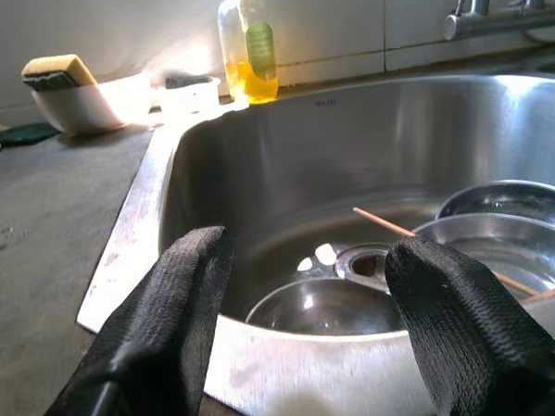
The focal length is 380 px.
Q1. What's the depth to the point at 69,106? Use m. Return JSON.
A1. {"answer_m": 0.426}

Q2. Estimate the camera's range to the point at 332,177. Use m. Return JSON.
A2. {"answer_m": 0.566}

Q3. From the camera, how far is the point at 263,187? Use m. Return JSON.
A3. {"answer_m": 0.529}

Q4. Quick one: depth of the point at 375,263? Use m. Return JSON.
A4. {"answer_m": 0.501}

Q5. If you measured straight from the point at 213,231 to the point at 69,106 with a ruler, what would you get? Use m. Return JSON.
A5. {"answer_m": 0.409}

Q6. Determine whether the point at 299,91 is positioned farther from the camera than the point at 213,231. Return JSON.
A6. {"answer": true}

